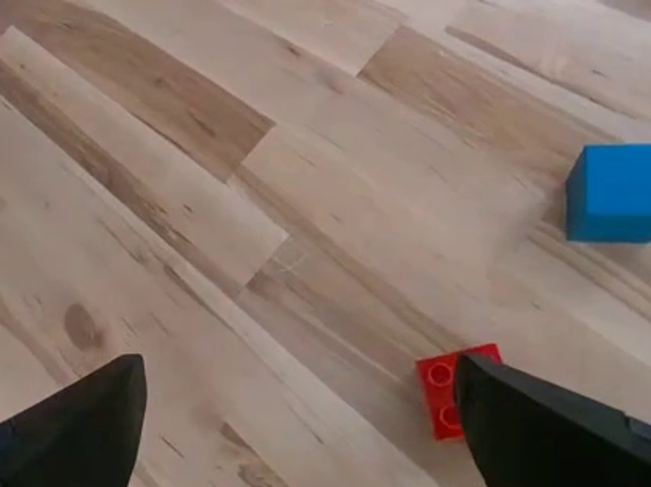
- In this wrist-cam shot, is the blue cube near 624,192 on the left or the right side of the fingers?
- right
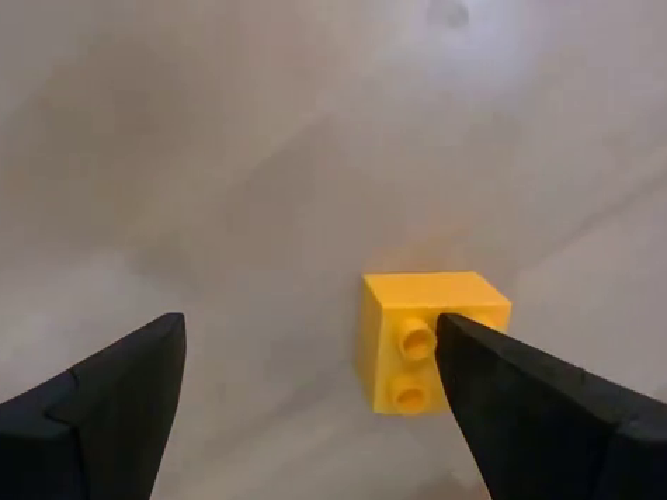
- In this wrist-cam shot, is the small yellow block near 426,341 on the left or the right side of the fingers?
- right
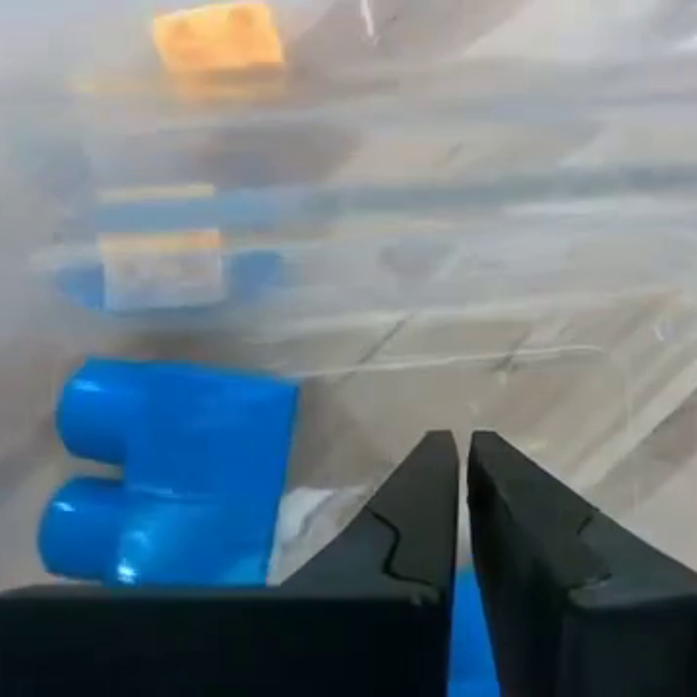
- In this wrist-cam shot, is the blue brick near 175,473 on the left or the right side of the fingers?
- left
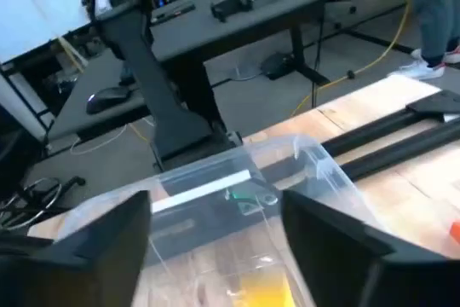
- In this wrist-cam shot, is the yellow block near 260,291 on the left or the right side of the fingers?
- right
